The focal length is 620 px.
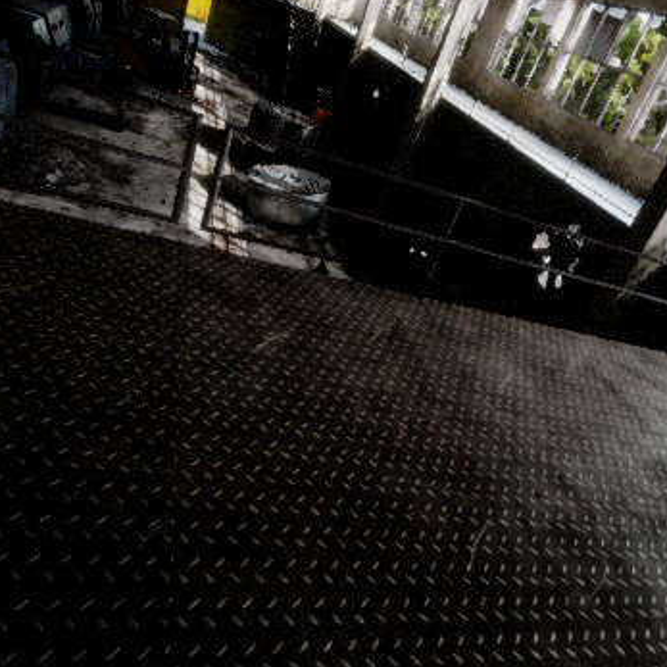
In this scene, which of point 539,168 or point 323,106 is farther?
point 323,106

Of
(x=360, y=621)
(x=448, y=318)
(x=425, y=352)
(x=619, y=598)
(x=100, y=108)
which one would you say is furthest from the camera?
(x=100, y=108)

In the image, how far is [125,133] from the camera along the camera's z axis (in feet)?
58.6

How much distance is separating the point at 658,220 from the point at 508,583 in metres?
7.31

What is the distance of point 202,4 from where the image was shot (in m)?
46.5

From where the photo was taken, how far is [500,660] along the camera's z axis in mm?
1673

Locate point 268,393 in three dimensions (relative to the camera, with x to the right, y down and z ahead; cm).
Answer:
(-24, 23, 242)

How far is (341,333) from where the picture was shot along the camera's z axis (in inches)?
119

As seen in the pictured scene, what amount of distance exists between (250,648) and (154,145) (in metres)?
18.0

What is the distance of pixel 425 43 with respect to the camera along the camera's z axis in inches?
995

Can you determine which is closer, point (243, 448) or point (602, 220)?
point (243, 448)

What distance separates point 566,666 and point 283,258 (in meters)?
12.7

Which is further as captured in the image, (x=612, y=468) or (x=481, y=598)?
(x=612, y=468)

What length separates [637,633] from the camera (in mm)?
1900

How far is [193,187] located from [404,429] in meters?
14.6

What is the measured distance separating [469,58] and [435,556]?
22182 mm

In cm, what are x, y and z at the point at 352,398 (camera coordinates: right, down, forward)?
(9, 27, 256)

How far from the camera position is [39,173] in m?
13.3

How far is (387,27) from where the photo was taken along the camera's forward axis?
30.5 metres

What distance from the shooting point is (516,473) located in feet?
8.06

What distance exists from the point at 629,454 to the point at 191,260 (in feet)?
7.82

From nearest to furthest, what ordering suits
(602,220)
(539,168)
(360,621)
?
(360,621)
(602,220)
(539,168)

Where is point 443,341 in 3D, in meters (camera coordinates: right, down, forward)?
(0.61, 0.04, 3.32)
